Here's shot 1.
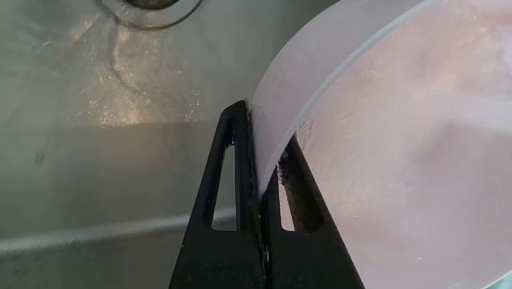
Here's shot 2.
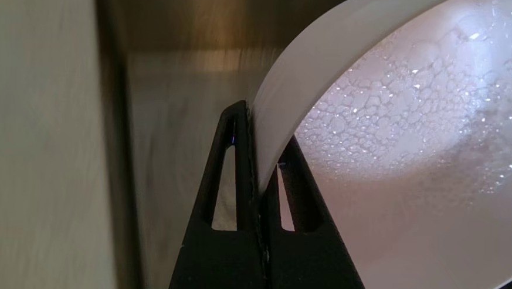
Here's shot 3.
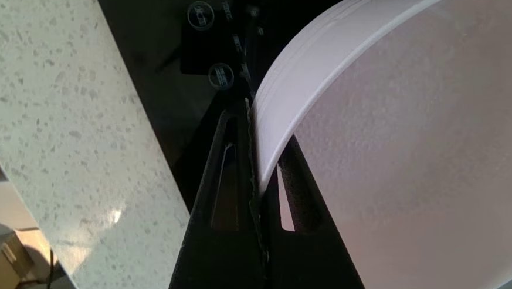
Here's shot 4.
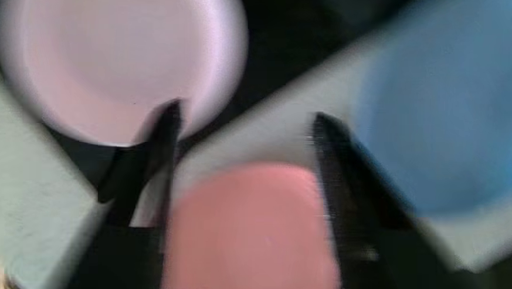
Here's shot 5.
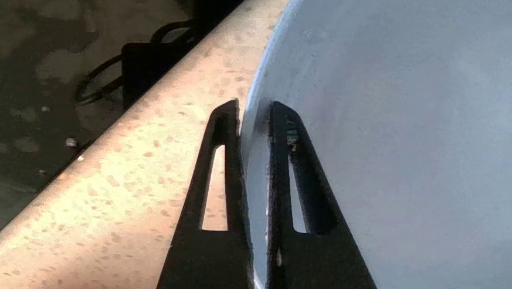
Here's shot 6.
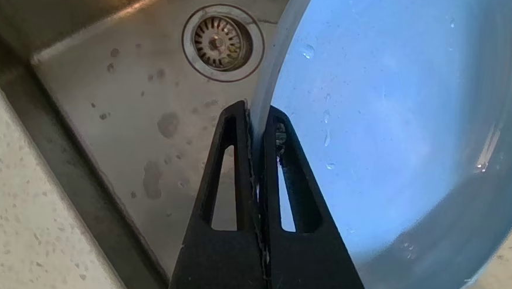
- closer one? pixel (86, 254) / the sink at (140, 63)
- pixel (86, 254)
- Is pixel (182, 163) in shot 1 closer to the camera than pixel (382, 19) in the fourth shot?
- no
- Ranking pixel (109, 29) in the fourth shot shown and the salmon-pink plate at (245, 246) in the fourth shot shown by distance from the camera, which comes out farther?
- the salmon-pink plate at (245, 246) in the fourth shot shown
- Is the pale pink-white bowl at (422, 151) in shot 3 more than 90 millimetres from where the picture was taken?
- yes
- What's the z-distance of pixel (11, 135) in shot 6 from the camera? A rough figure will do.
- approximately 236 millimetres
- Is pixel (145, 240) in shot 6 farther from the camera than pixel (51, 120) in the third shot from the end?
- yes
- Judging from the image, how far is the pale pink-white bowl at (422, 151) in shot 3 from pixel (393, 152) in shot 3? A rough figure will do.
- approximately 13 millimetres
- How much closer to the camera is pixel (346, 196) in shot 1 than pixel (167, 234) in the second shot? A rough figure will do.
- 303 millimetres
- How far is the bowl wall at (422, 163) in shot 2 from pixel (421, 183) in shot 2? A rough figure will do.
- approximately 9 millimetres
